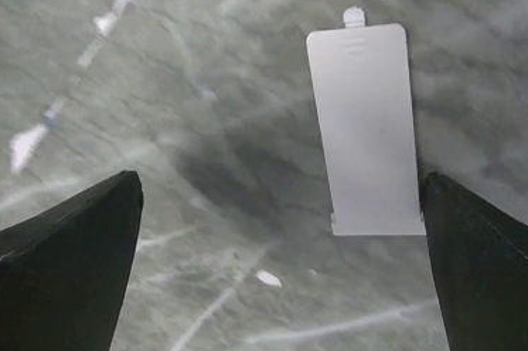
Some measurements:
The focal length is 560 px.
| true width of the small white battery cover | 24 millimeters |
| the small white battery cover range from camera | 147 millimeters |
